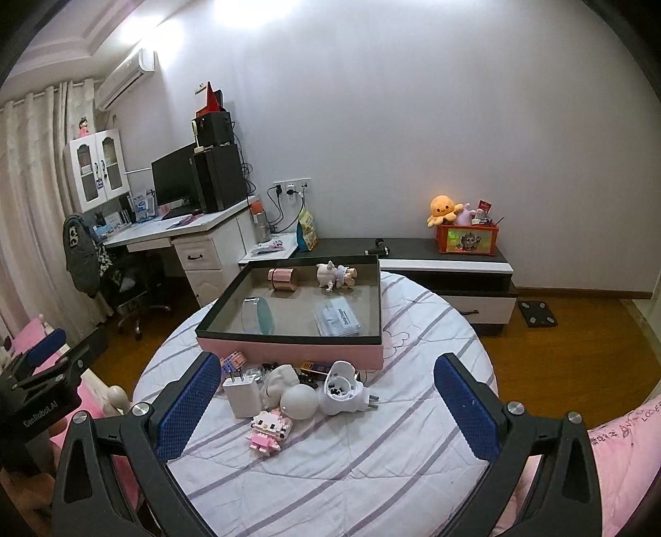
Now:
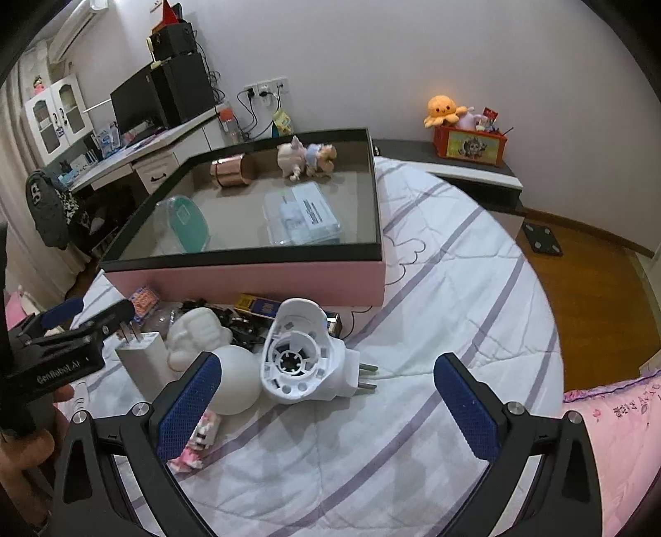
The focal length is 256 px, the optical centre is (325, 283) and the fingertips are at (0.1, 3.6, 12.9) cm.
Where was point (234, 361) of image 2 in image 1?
[304, 391]
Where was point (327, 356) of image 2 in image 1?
[354, 389]
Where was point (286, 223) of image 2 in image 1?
[327, 322]
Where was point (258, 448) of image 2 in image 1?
[314, 439]
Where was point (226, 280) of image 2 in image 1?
[294, 352]
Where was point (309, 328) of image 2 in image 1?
[345, 375]
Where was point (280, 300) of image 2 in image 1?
[328, 363]
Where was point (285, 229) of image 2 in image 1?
[327, 326]
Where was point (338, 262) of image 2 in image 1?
[358, 345]
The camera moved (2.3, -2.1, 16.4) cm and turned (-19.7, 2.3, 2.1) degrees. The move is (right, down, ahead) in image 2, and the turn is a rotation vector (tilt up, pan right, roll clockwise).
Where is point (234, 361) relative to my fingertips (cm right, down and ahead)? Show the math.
Same point in image 1: (304, 391)
Lens distortion: too large to triangulate
Estimated depth ≈ 13.4 cm
Right of the camera ≈ -5.2 cm
Down from the camera ≈ 4.4 cm
Offset = (right, down, depth) - fingertips = (-5.2, 4.4, 13.4) - (0.1, 3.6, 12.9) = (-5.3, 0.8, 0.5) cm
Between the fingers? no
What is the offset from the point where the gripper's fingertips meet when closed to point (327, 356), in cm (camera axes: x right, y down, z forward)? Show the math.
Same point in image 1: (354, 389)
Lens distortion: too large to triangulate
Estimated depth ≈ 13.5 cm
Right of the camera ≈ 0.1 cm
Down from the camera ≈ 4.0 cm
Offset = (right, down, depth) - fingertips = (0.1, 4.0, 13.5) - (0.1, 3.6, 12.9) = (0.0, 0.4, 0.6) cm
Between the fingers? yes
